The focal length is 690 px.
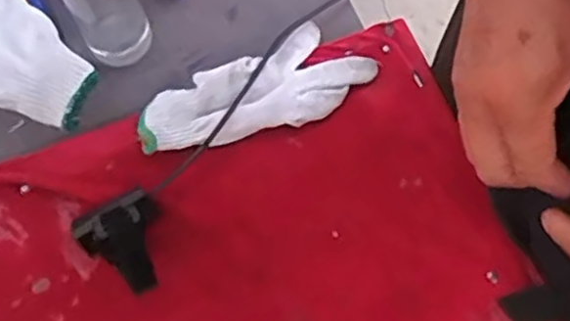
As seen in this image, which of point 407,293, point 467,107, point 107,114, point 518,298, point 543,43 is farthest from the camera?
point 107,114

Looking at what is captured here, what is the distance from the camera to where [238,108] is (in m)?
0.652

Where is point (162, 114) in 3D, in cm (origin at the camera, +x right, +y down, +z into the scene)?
(-11.3, -4.3, 65.4)

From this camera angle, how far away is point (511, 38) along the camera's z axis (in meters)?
0.336

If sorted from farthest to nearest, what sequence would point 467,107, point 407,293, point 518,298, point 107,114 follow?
point 107,114, point 407,293, point 518,298, point 467,107

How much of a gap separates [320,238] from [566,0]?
1.180ft

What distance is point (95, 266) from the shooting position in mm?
634

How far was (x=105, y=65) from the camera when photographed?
27.70 inches

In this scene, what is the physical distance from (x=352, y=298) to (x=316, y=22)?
284 mm

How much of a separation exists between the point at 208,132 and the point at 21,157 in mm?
179

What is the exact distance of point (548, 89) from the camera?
33.0 centimetres

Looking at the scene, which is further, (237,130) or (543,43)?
(237,130)

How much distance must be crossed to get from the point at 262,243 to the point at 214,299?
6.3 centimetres

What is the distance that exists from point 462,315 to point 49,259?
1.194ft

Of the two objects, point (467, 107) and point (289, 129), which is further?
point (289, 129)

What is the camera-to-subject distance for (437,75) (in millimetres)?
676

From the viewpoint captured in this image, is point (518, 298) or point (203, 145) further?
point (203, 145)

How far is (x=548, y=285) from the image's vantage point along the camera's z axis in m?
0.470

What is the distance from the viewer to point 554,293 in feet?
1.535

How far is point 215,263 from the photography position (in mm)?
631

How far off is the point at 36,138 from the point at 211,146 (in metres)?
0.175

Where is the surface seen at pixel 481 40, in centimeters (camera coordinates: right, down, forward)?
(10.2, -6.2, 34.9)

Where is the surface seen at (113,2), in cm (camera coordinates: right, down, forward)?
(-17.6, -16.4, 71.8)
